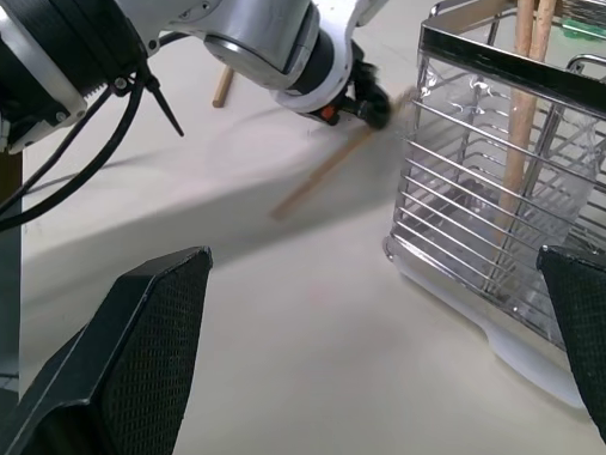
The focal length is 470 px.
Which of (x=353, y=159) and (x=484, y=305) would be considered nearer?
(x=484, y=305)

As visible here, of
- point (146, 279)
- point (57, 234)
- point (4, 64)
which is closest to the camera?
point (146, 279)

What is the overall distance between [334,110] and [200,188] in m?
0.116

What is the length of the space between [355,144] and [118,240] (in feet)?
0.667

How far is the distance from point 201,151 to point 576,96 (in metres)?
0.293

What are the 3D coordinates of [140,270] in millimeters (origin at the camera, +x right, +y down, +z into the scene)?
(-28, 7, 80)

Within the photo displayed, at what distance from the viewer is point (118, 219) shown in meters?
0.323

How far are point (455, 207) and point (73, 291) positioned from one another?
218 millimetres

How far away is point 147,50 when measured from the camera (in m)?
0.242

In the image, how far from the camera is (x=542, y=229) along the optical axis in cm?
20.1

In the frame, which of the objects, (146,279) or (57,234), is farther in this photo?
(57,234)

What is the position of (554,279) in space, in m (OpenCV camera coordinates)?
(0.051, 0.011, 0.095)

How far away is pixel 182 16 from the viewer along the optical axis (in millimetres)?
242

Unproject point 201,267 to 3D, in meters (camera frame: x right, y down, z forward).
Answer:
(-0.020, 0.008, 0.095)

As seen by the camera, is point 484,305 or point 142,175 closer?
point 484,305

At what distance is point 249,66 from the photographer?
27.4 centimetres

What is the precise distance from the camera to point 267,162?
37.8 centimetres

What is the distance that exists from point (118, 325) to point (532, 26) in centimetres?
23.6

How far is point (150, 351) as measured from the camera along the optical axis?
69mm

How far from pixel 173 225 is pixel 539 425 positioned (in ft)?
0.789

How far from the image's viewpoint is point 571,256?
8.9 cm

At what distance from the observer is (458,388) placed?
228 millimetres

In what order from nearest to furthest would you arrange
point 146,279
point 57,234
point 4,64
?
point 146,279, point 4,64, point 57,234
